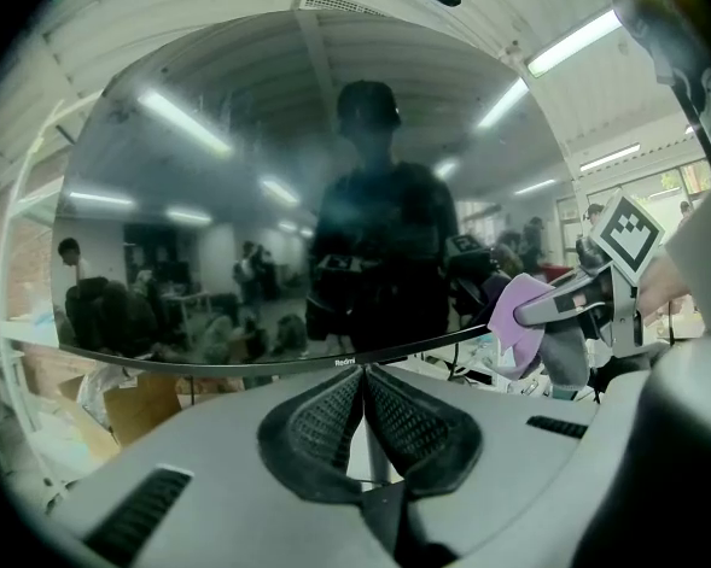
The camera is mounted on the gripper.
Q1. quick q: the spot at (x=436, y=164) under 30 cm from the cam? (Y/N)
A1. Y

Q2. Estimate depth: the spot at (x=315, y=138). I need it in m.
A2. 0.160 m

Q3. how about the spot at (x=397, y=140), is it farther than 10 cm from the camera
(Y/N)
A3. Y

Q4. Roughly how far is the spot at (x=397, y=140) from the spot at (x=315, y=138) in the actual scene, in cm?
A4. 9.0 cm

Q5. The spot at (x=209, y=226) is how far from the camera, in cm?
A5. 15.8 cm

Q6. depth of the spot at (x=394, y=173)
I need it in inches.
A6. 6.6 in

